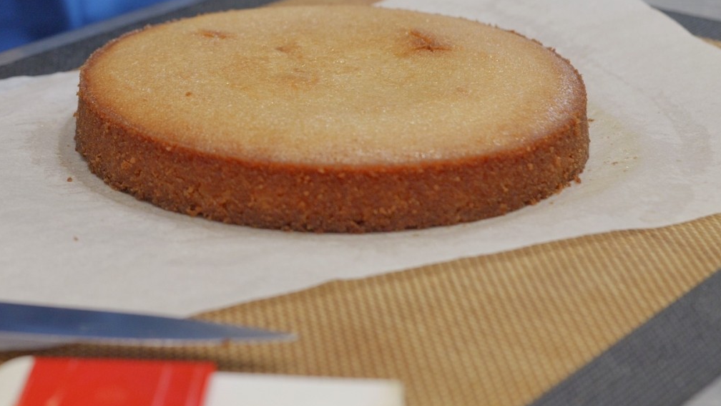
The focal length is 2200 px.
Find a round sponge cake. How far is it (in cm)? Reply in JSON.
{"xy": [334, 117], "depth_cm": 68.9}
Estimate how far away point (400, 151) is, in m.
0.67
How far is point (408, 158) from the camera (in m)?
0.66
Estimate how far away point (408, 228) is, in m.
0.67
